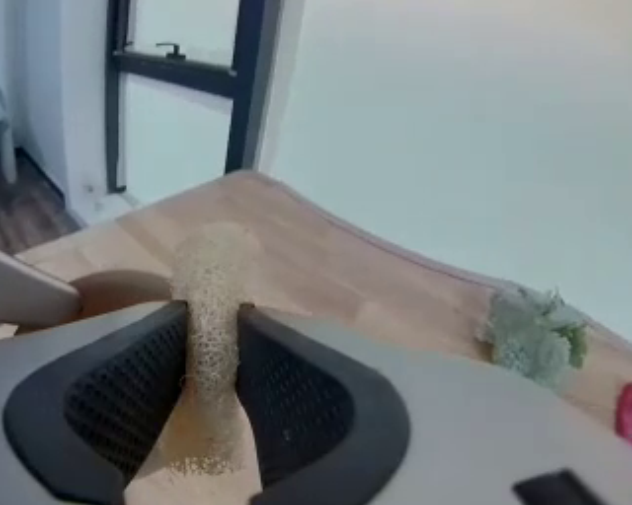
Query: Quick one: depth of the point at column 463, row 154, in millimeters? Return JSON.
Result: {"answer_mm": 761}
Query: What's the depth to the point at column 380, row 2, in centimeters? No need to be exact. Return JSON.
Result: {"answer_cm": 63}
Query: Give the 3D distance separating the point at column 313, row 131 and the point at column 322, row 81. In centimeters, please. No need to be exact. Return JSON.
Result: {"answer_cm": 16}
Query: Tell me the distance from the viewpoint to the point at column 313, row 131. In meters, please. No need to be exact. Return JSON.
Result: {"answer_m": 0.89}
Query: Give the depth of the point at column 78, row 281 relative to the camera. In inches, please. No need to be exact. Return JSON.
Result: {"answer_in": 6}
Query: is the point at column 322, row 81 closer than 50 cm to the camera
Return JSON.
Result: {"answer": false}
